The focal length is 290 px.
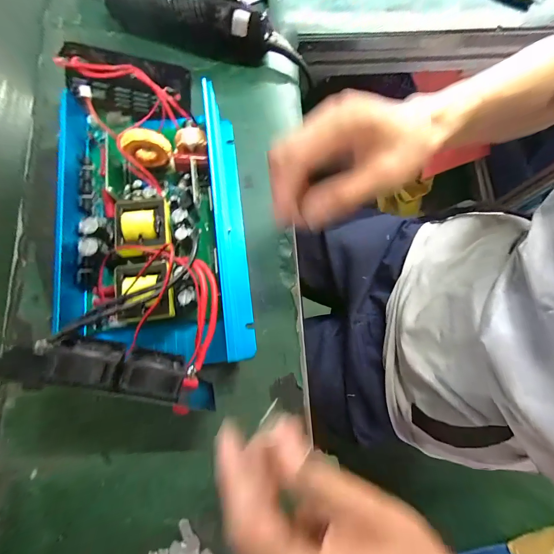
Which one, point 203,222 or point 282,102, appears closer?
point 203,222

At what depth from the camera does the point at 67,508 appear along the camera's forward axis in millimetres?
234

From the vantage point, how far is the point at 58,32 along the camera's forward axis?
35.4cm

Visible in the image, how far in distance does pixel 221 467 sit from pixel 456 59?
0.56 meters

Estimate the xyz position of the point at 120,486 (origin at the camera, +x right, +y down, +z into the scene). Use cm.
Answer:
(-13.3, 17.8, 24.0)

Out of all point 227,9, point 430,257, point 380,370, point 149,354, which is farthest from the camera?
point 380,370

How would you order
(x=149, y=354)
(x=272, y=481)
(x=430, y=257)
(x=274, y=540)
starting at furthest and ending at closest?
1. (x=430, y=257)
2. (x=149, y=354)
3. (x=272, y=481)
4. (x=274, y=540)

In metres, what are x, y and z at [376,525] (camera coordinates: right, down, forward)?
(0.048, 0.121, 0.141)

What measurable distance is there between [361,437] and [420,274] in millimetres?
257

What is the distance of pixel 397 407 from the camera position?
1.288 feet

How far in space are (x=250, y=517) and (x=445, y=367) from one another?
0.979ft

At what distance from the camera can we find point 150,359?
7.98 inches

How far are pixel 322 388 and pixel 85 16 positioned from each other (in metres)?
0.57

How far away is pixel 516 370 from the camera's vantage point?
25.8 cm

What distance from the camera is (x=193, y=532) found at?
0.771 ft

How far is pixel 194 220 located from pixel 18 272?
0.589ft

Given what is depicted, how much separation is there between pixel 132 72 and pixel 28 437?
0.34m

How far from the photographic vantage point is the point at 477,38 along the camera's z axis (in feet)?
1.30

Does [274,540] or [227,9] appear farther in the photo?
[227,9]

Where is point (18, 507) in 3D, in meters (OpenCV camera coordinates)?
(-0.212, 0.190, 0.230)

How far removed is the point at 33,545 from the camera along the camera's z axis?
22.5cm

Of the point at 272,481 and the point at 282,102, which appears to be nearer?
the point at 272,481

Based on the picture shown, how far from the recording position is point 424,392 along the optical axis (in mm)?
366
